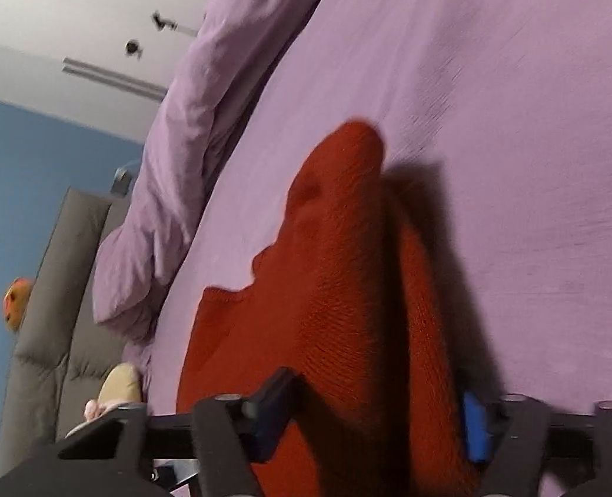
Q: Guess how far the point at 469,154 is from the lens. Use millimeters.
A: around 169 millimeters
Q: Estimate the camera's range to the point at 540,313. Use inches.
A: around 4.6 inches
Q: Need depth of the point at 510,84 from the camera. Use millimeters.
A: around 154 millimeters
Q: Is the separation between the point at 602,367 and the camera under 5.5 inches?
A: yes
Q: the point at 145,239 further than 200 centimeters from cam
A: no
